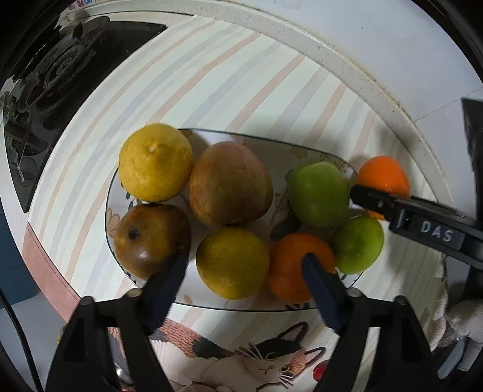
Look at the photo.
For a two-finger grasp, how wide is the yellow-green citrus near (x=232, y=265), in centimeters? I'd estimate 5.6 centimeters.
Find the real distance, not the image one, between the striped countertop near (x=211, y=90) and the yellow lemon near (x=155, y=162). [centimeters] My estimate is 14.1 centimeters.
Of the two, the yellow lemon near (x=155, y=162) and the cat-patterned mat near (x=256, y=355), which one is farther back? The cat-patterned mat is further away.
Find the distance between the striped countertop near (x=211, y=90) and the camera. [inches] I'd estimate 7.4 inches.
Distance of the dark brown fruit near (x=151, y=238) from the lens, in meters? 0.104 meters from the camera.
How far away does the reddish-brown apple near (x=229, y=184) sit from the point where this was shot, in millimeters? I'd say 115 millimeters.
